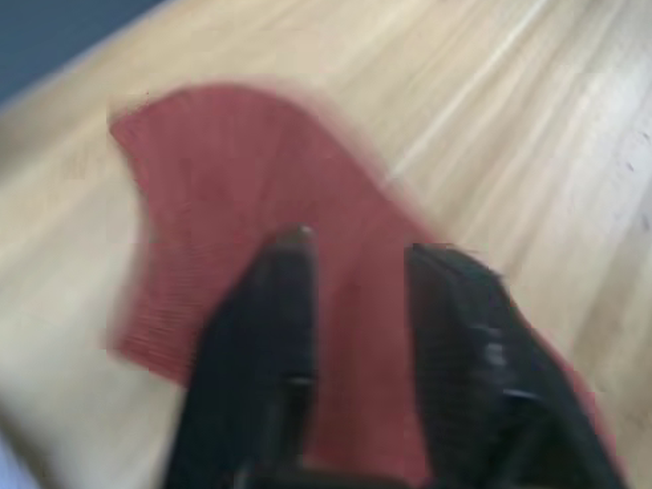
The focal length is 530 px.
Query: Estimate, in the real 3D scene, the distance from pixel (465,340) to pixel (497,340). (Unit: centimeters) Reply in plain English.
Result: Measured in 3D, the distance from pixel (465,340) to pixel (497,340) is 0.4 cm.
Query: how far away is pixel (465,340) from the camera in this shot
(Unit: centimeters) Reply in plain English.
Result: Measured from the camera, pixel (465,340) is 7.1 cm away.
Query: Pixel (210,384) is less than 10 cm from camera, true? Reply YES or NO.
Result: YES
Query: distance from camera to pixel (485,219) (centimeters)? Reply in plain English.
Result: Pixel (485,219) lies at roughly 18.1 cm from the camera.
